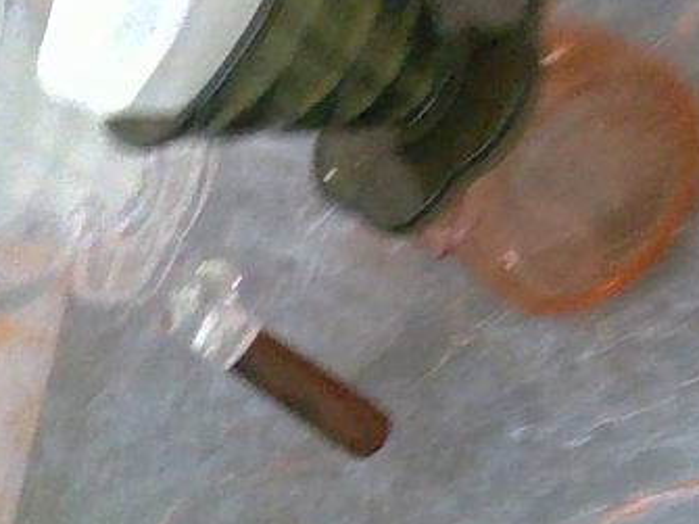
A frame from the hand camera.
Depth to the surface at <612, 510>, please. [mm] 253 millimetres
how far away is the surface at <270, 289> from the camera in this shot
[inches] 18.1 inches
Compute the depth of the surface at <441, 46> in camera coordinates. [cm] 23.0 centimetres
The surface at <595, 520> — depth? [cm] 25.7 centimetres
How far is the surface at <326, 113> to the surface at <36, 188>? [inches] 4.4 inches
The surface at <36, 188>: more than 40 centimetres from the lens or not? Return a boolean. false
